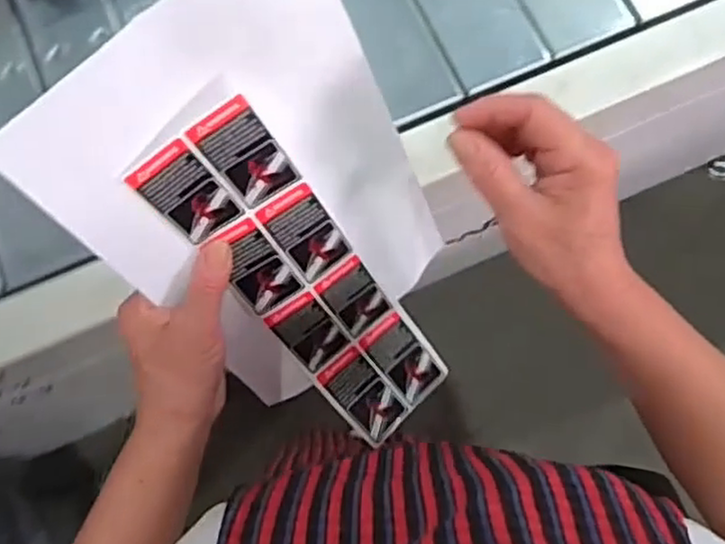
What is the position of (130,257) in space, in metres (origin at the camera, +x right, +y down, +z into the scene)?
(-0.123, -0.008, 0.370)

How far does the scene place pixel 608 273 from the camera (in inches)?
13.75

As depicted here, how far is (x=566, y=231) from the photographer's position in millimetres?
335

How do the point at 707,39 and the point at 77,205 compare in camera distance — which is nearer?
the point at 77,205

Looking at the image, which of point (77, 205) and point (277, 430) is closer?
point (77, 205)

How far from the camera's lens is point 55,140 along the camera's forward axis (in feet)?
1.01

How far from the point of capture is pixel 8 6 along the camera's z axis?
0.78 metres

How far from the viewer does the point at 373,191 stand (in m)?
0.44

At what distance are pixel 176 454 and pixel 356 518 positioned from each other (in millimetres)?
129

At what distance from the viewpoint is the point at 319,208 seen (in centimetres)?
40.2

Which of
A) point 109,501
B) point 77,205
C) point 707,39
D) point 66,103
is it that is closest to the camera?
point 66,103

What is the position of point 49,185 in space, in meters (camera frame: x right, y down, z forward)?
(-0.143, -0.040, 0.320)

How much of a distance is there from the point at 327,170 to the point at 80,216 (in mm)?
136

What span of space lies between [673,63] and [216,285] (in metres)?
0.56

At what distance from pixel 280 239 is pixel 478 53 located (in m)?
0.43

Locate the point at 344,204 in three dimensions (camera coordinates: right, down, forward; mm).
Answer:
(-11, -42, 429)

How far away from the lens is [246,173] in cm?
37.3

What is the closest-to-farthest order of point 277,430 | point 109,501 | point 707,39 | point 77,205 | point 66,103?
1. point 66,103
2. point 77,205
3. point 109,501
4. point 707,39
5. point 277,430

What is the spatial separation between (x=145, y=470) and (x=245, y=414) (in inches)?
33.64

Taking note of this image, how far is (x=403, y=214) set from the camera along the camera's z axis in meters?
0.47

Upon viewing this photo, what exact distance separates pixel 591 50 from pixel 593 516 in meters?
0.58

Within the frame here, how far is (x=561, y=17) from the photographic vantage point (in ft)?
2.44
